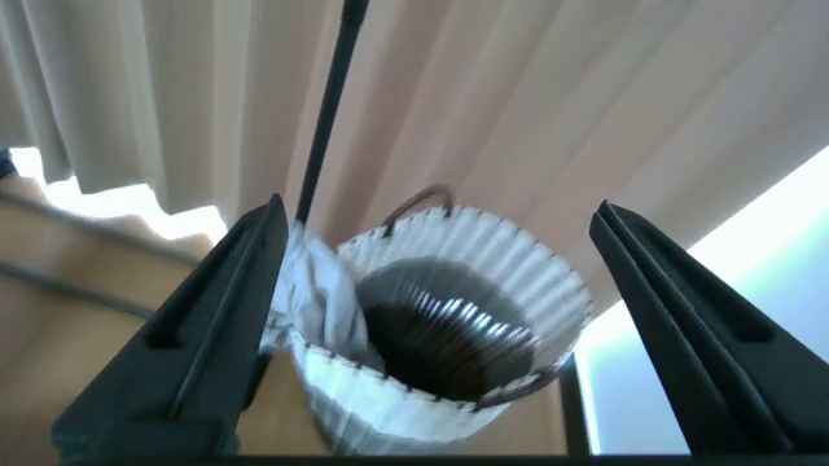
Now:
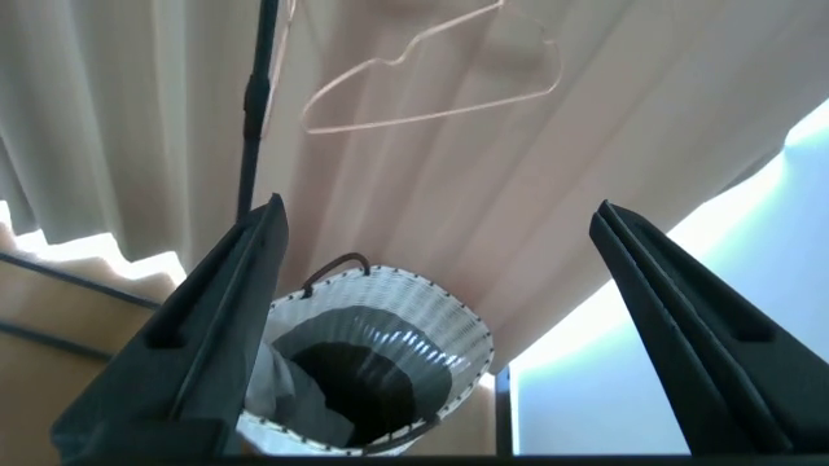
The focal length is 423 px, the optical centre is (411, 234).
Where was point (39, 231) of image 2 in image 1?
[73, 178]
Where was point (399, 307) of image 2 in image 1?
[477, 258]
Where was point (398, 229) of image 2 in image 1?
[469, 176]
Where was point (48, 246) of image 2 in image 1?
[82, 196]
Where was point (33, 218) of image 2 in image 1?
[67, 163]
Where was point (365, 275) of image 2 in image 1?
[447, 216]
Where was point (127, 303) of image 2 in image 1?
[165, 259]
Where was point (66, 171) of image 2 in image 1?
[104, 108]
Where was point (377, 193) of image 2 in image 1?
[452, 131]
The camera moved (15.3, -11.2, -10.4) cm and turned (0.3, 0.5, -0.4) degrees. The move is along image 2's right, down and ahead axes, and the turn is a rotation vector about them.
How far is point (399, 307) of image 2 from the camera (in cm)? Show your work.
Match in image 1: (477, 258)
Lens distortion: small
Corrected for the turn = (477, 258) rotated by (-0.3, -0.5, 0.4) degrees = (473, 261)
Shift in x = 473 - 399 = 74 px
Pixels from centre = 473 - 411 = 62 px
Depth = (focal length · move right - pixels from centre · move ahead) / shift = (423 · 15.3 - 62 · (-10.4)) / 74 = (6471.9 - (-644.8)) / 74 = 7116.7 / 74 = 96.2 cm
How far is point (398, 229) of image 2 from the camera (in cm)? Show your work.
Match in image 1: (469, 176)
Lens distortion: small
Corrected for the turn = (469, 176) rotated by (-0.3, -0.5, 0.4) degrees = (466, 179)
Shift in x = 466 - 398 = 68 px
Pixels from centre = 466 - 411 = 55 px
Depth = (focal length · move right - pixels from centre · move ahead) / shift = (423 · 15.3 - 55 · (-10.4)) / 68 = (6471.9 - (-572)) / 68 = 7043.9 / 68 = 103.6 cm
